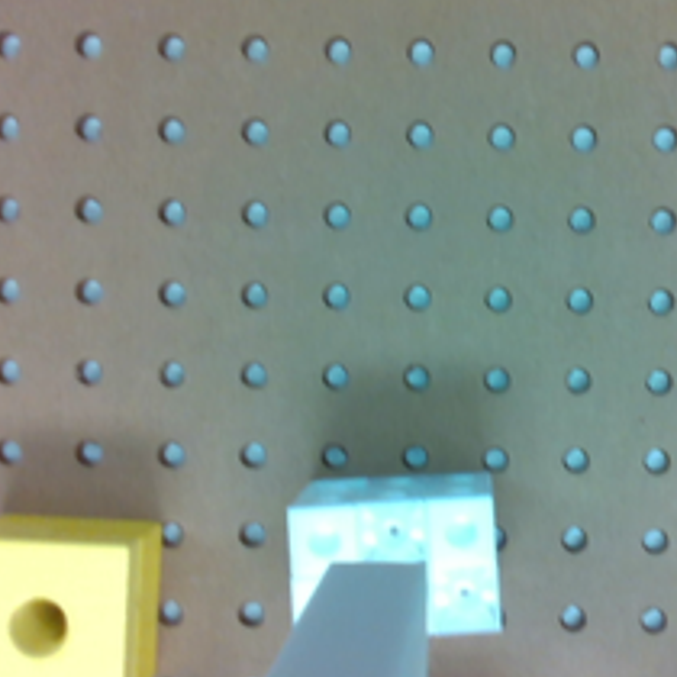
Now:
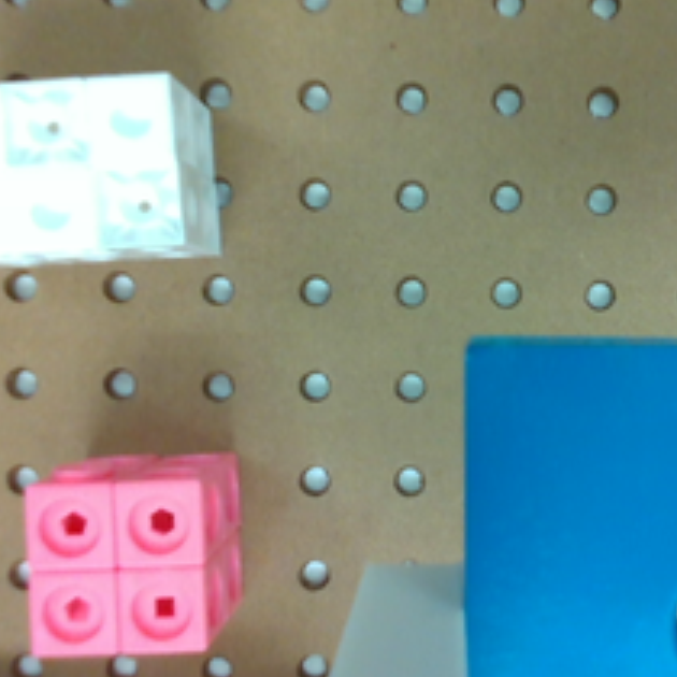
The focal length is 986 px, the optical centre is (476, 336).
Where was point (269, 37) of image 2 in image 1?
[539, 412]
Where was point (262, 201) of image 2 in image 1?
[531, 546]
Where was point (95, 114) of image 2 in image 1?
[431, 529]
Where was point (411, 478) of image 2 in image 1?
out of view
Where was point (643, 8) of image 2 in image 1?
out of view
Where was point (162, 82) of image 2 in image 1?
[486, 505]
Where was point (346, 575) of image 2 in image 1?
out of view
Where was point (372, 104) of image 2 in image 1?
[623, 467]
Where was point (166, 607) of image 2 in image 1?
out of view
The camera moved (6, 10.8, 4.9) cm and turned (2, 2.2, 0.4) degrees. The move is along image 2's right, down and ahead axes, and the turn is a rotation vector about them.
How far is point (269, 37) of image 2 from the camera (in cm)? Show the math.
Same point in image 1: (539, 412)
Lens distortion: small
With the camera's turn undone = (539, 412) rotated by (-2, -2.2, -0.4) degrees = (502, 446)
Disparity in y = 446 - 37 = 409 px
Pixels from centre = 446 - 336 = 110 px
Depth = (focal length * move down - pixels from centre * move ahead) / disparity = (986 * 10.8 - 110 * 4.9) / 409 = (10648.8 - 539) / 409 = 10109.8 / 409 = 24.7 cm
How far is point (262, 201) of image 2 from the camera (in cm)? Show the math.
Same point in image 1: (531, 546)
Lens distortion: small
With the camera's turn undone = (531, 546) rotated by (-2, -2.2, -0.4) degrees = (495, 582)
Disparity in y = 582 - 201 = 381 px
Pixels from centre = 582 - 336 = 246 px
Depth = (focal length * move down - pixels from centre * move ahead) / disparity = (986 * 10.8 - 246 * 4.9) / 381 = (10648.8 - 1205.4) / 381 = 9443.4 / 381 = 24.8 cm
